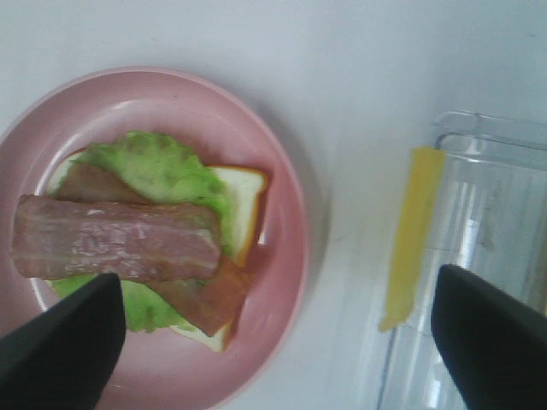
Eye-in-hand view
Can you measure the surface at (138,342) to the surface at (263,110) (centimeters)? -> 16.8
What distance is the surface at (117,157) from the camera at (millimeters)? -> 251
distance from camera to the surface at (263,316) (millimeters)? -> 261
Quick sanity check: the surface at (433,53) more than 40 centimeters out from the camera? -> no
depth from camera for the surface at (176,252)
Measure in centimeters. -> 24.3
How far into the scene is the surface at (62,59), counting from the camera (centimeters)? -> 28.1
